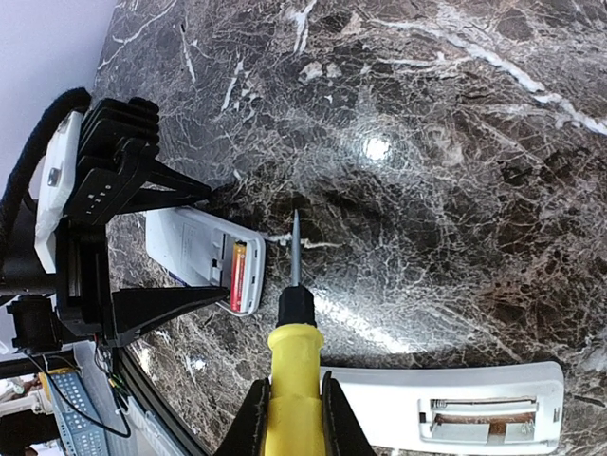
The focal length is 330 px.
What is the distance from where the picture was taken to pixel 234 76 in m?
0.21

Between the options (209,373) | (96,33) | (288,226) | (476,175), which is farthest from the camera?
(96,33)

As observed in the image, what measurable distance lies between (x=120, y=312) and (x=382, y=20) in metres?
0.20

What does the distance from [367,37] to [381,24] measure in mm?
11

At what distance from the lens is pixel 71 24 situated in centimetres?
40.1

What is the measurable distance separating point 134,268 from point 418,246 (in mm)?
301

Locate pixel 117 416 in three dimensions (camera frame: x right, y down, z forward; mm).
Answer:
(-304, 322, 436)

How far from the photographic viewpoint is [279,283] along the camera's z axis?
191 mm

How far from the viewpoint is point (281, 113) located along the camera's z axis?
7.32 inches

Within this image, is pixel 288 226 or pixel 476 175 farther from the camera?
pixel 288 226

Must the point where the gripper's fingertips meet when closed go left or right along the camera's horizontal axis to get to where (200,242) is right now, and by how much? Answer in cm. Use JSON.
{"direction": "left", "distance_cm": 6.4}

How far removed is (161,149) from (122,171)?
20.1cm

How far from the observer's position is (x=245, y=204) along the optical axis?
0.681 ft

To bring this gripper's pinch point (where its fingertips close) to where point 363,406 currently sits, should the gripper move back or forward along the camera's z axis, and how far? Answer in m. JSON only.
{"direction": "forward", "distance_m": 0.039}

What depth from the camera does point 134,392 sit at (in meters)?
0.37

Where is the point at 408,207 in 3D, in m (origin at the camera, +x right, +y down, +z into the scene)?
(0.051, -0.009, 0.141)

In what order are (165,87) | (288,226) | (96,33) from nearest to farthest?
(288,226) < (165,87) < (96,33)

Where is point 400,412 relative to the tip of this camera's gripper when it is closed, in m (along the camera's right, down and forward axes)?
(0.046, 0.028, 0.027)

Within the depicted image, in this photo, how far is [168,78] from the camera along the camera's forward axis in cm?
27.5

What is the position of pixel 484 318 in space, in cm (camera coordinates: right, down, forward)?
(8.1, 3.8, 11.9)

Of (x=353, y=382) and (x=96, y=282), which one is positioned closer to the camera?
(x=353, y=382)

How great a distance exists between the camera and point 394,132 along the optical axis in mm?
143

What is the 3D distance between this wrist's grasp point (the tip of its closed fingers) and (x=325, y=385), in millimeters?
14

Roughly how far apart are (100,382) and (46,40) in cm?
61.8

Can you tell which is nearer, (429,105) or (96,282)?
(429,105)

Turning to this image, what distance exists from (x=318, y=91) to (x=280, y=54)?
44 mm

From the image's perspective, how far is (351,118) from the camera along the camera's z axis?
0.513 feet
